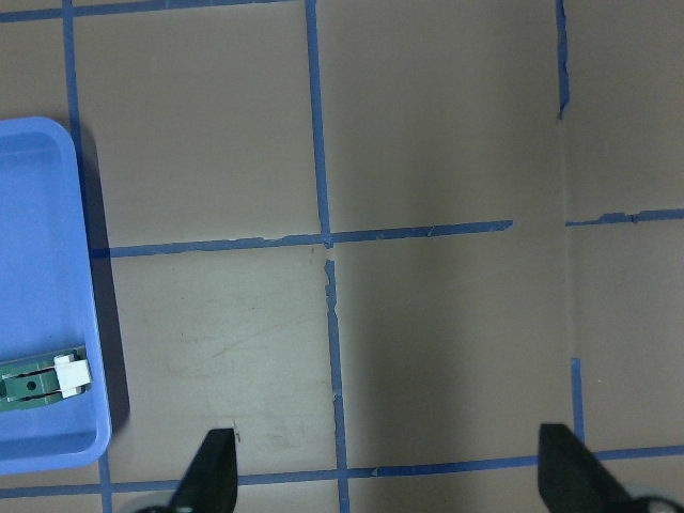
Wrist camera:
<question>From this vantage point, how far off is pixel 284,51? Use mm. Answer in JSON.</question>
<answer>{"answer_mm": 486}</answer>
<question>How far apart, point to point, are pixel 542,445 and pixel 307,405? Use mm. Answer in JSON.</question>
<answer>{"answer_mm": 383}</answer>
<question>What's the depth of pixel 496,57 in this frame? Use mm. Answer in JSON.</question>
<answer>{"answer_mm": 486}</answer>
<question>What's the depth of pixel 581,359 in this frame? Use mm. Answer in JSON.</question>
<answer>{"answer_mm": 498}</answer>
